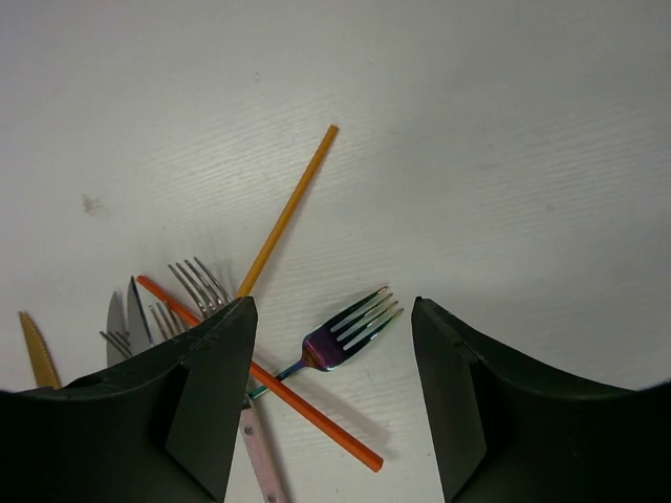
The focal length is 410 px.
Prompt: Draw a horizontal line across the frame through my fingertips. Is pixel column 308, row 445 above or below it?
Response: Pixel column 308, row 445 appears below the fingertips in the frame.

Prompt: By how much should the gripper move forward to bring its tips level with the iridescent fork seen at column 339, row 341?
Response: 29 millimeters or so.

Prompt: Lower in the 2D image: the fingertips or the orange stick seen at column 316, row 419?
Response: In the 2D image, the orange stick seen at column 316, row 419 appears lower than the fingertips.

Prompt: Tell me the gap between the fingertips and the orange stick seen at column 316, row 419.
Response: roughly 119 millimeters

